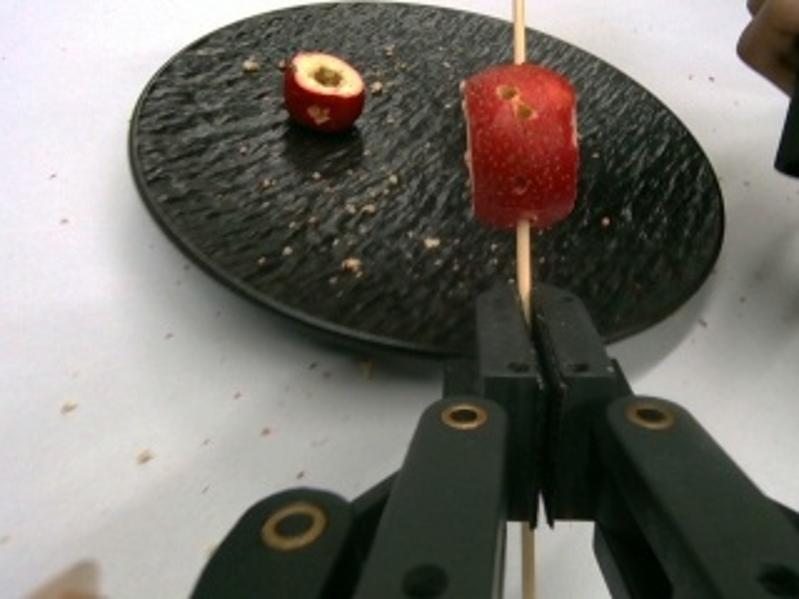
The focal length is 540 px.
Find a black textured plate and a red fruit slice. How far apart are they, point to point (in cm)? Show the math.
Black textured plate: at (288, 205), depth ≈ 17.2 cm
Red fruit slice: at (320, 81), depth ≈ 20.3 cm
Gap across the image ≈ 5.3 cm
Depth gap = 20.3 − 17.2 = 3.1 cm
Total distance = √(gap across the image² + depth gap²) = √(5.3² + 3.1²) = 6.1 cm
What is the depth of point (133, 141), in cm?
16.3
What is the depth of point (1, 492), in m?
0.117
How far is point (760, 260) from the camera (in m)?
0.217
